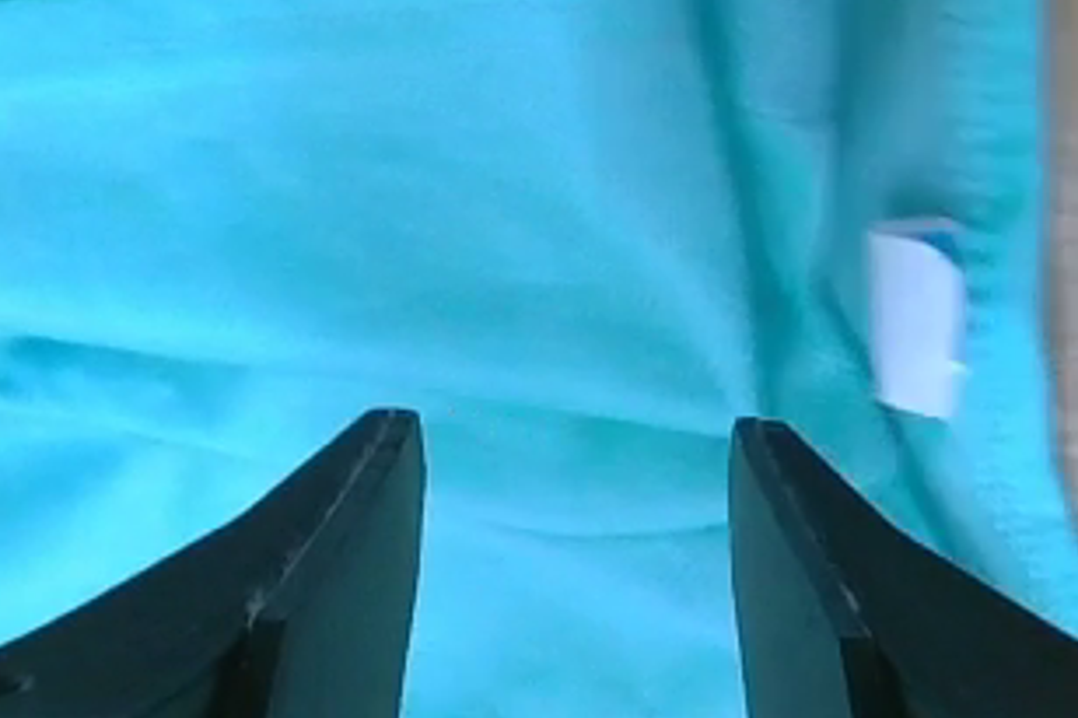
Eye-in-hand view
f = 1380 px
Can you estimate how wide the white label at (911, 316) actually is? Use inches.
Just about 0.5 inches.
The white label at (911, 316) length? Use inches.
1.1 inches, roughly.
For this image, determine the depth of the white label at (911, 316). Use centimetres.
Roughly 20.0 centimetres from the viewpoint.
